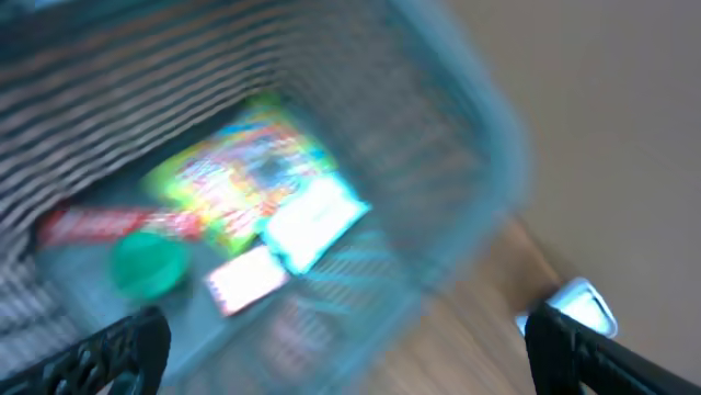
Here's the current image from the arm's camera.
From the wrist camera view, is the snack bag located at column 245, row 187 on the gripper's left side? Yes.
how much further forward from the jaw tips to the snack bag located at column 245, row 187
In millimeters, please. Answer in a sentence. Depth-wise, along the approach, the snack bag located at column 245, row 187 lies in front of the fingers by 331 millimeters.
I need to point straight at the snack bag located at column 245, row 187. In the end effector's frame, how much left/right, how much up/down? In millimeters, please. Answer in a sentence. In the gripper's frame, pointing the fingers straight at the snack bag located at column 245, row 187 calls for a shift of 131 millimeters left and 109 millimeters down.
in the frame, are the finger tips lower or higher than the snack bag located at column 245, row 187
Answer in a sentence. The finger tips are lower in the frame.
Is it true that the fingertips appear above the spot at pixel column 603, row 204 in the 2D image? No.
